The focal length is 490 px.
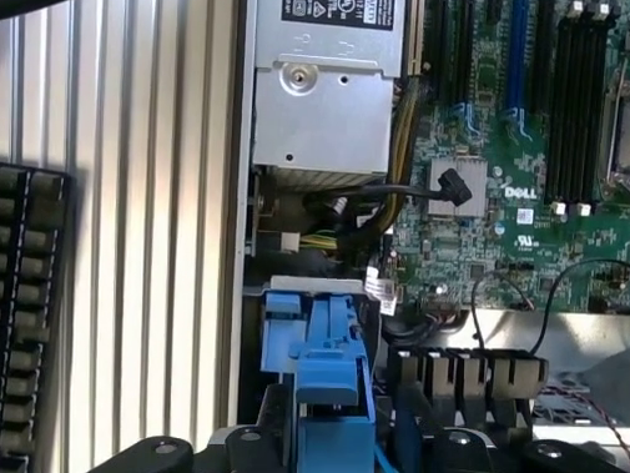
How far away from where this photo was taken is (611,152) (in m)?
0.390

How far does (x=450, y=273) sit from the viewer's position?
389 millimetres

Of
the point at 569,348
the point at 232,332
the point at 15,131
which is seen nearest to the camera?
the point at 232,332

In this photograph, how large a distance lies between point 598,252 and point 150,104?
377mm

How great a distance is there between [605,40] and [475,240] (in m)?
0.184

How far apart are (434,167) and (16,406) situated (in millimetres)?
352

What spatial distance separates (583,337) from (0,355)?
45.9 cm

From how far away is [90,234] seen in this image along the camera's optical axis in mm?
383

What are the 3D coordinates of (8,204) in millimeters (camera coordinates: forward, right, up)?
(341, -216, 23)

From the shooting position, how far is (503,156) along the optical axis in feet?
1.280

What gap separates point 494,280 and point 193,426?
0.890 ft

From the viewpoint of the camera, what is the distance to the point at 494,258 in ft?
1.288

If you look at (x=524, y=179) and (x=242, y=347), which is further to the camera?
(x=524, y=179)

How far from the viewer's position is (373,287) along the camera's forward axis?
32.0cm

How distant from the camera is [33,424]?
35.5 cm

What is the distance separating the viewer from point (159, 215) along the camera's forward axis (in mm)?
386

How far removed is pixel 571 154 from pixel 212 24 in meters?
0.299

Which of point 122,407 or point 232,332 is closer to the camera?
point 232,332

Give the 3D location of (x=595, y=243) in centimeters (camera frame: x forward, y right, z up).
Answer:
(40.1, 22.8, -0.6)

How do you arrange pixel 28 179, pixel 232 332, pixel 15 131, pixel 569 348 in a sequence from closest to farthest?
pixel 232 332 < pixel 28 179 < pixel 15 131 < pixel 569 348

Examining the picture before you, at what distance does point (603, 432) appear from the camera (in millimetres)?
317

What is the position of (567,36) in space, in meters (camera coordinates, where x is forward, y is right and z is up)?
(0.388, 0.195, 0.154)

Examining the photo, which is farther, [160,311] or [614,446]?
[160,311]
